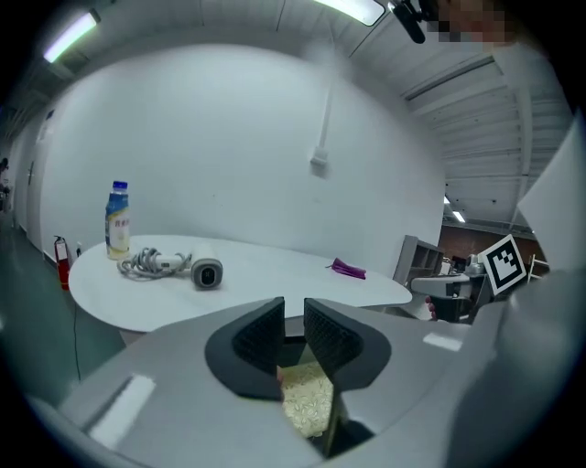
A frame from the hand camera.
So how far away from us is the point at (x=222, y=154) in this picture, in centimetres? 65.0 cm
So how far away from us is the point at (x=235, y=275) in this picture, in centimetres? 36.5 cm
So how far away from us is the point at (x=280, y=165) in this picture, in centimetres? 73.5 cm
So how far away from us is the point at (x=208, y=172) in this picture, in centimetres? 64.9 cm
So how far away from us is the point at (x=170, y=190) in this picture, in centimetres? 61.8 cm
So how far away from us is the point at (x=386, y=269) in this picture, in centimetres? 107.5 cm
